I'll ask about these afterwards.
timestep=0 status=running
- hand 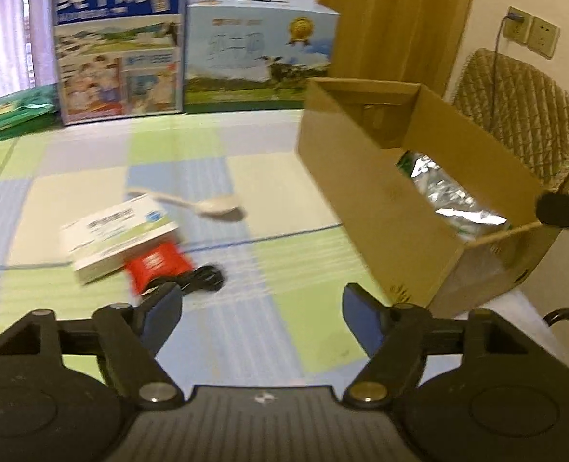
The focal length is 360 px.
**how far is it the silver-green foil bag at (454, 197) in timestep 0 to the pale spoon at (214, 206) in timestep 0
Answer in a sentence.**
As the crow flies, the silver-green foil bag at (454, 197) in timestep 0 to the pale spoon at (214, 206) in timestep 0 is 29.9 cm.

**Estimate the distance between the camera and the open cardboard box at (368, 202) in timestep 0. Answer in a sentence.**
Relative to the camera, the open cardboard box at (368, 202) in timestep 0 sits at a depth of 37.6 cm.

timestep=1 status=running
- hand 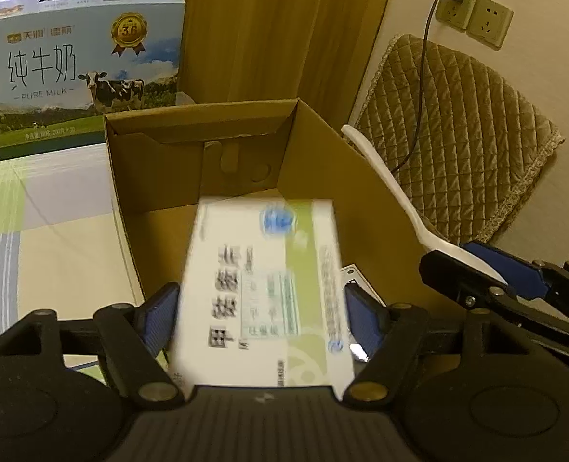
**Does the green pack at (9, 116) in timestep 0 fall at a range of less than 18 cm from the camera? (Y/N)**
N

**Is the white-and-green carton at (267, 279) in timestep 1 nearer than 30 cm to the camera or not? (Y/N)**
Y

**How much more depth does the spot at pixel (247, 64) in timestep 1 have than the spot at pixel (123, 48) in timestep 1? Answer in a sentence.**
The extra depth of the spot at pixel (247, 64) in timestep 1 over the spot at pixel (123, 48) in timestep 1 is 26.3 cm.

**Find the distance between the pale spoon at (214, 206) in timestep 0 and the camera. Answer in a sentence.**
The distance from the camera to the pale spoon at (214, 206) in timestep 0 is 41.7 cm.

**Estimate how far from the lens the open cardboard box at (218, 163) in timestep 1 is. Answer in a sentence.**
Relative to the camera, the open cardboard box at (218, 163) in timestep 1 sits at a depth of 37.3 cm.

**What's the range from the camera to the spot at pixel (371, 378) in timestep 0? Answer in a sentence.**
By my estimate, the spot at pixel (371, 378) in timestep 0 is 6.9 cm from the camera.

